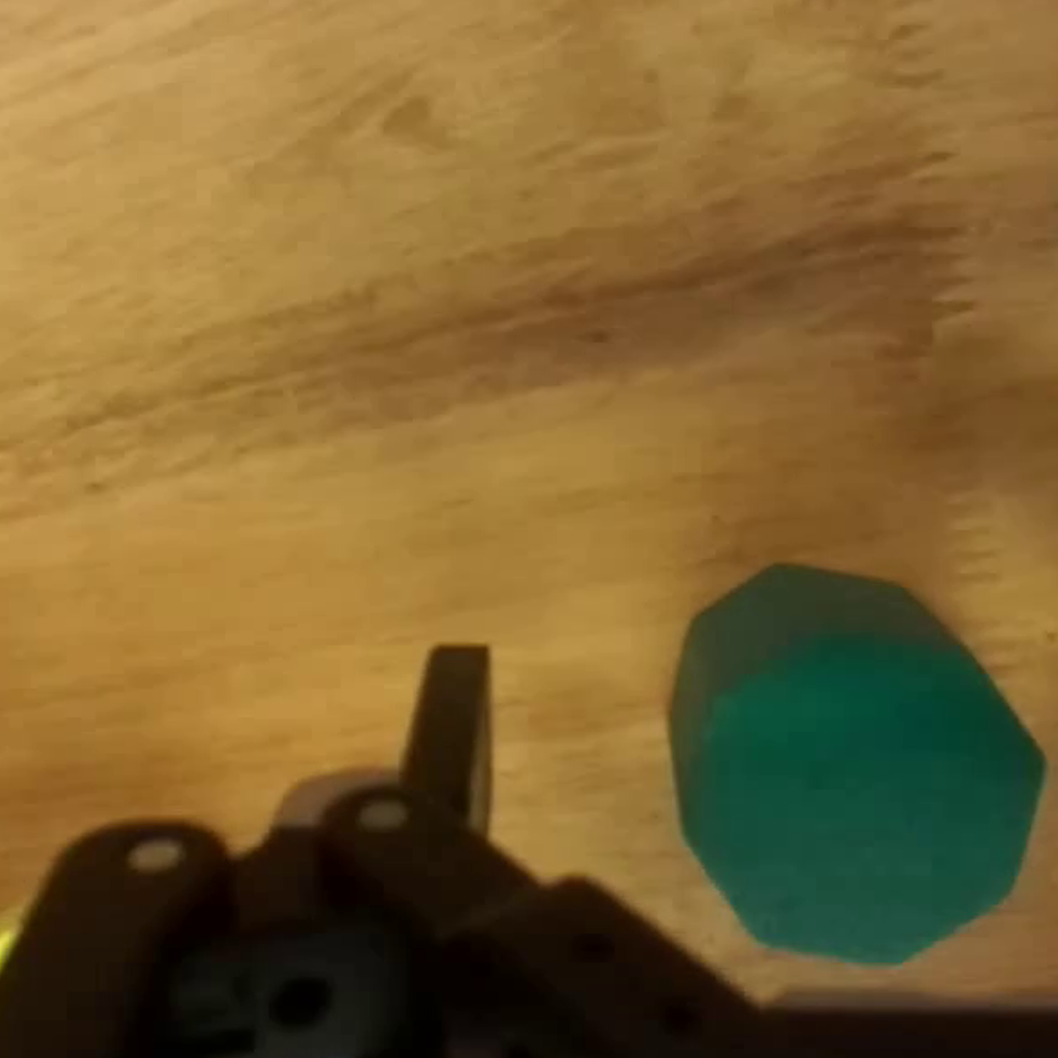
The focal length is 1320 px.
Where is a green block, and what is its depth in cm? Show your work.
Position in the image: (866, 795)
Edge pixels: (700, 862), (981, 667)
Size in pixels = sqrt((981 - 700)**2 + (862 - 667)**2) = 342 px
Real size ~ 3.7 cm
Depth = focal length * real size / size in pixels = 1320 * 3.7 / 342 = 14.3 cm
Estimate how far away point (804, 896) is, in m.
0.14
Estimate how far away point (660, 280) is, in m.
0.17
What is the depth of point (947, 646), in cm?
14.8
